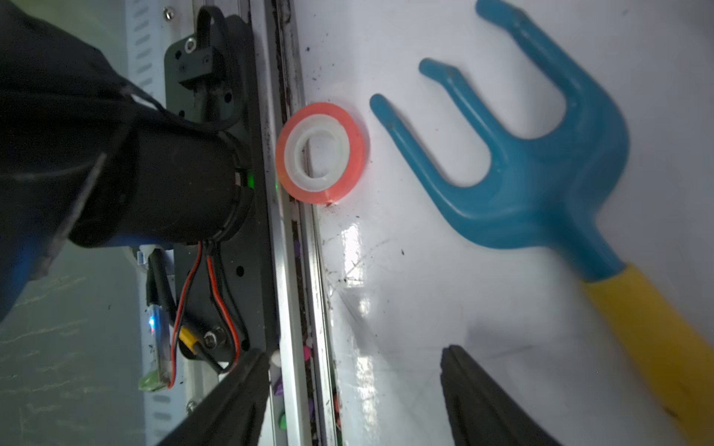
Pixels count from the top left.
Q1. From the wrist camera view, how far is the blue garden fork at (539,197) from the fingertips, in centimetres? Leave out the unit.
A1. 9.2

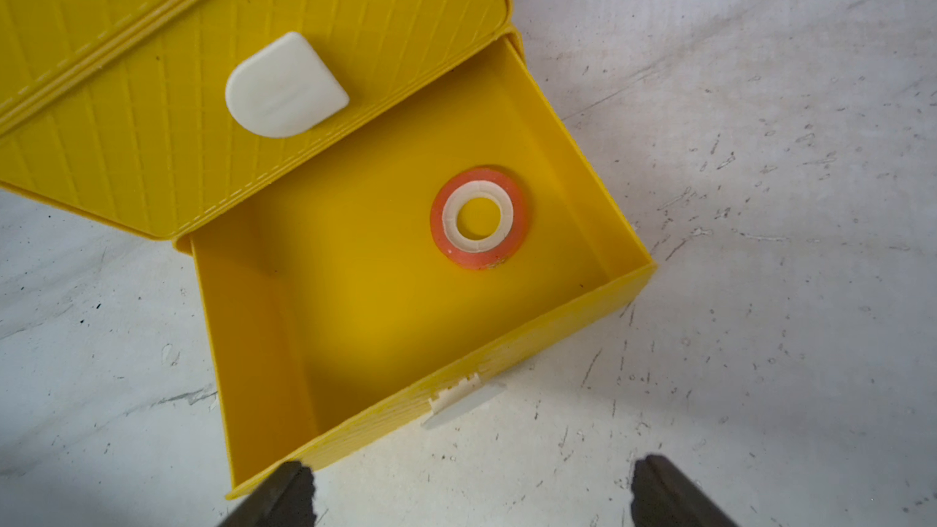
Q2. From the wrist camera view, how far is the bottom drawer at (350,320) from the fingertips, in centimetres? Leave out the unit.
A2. 15.9

